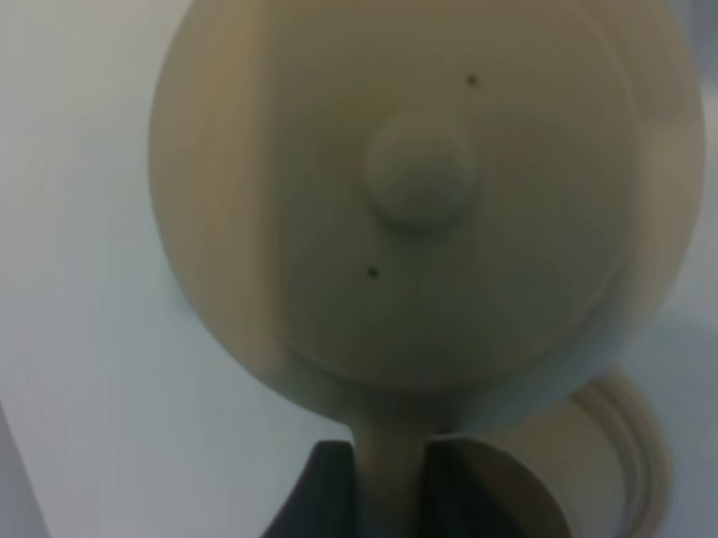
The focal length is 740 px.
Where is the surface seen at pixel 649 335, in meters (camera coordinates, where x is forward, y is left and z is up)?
(0.206, -0.081, -0.019)

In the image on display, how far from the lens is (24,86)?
29.5 centimetres

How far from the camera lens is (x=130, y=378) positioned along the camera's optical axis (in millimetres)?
324

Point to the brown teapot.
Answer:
[423,175]

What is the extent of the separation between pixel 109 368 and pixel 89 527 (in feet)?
0.339

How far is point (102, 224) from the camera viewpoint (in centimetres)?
29.9

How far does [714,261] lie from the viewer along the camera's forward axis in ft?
0.630

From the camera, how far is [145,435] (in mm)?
337

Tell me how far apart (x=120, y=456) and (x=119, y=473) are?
10 mm

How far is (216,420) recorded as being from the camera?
12.31 inches

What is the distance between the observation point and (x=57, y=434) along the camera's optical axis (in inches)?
14.27

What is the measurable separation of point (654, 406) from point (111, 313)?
215mm

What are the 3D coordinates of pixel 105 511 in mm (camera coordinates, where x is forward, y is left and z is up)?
(368, 125, -120)

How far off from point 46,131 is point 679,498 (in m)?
0.261

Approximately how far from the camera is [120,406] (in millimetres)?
334
